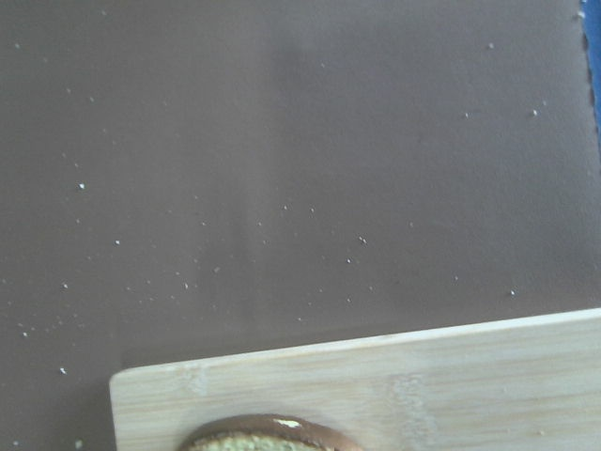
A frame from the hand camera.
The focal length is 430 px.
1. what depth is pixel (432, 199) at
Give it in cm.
23.8
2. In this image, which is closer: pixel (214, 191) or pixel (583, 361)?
pixel (583, 361)
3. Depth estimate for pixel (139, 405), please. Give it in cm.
23.9
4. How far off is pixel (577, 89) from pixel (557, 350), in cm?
13.5
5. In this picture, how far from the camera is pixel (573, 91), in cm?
22.8
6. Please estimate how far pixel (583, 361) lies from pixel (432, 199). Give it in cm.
10.6
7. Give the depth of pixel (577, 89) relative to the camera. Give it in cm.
22.8
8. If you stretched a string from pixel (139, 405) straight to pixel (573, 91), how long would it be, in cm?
28.8
